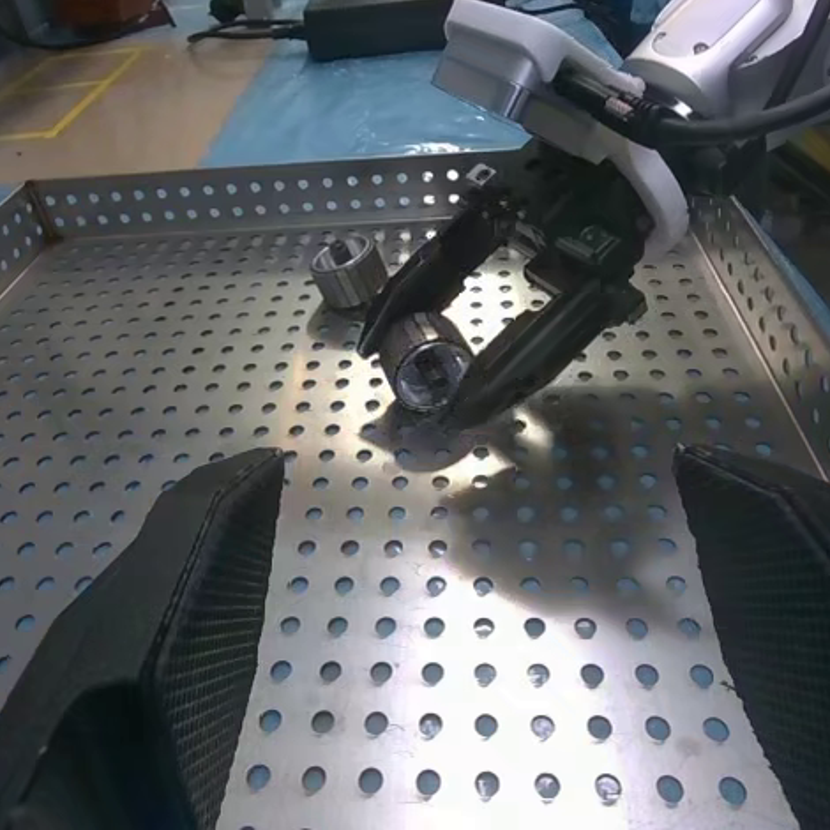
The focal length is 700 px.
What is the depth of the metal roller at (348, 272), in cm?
35.0
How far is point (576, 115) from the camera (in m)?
0.220
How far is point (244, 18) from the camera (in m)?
0.867
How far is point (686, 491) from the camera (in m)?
0.100
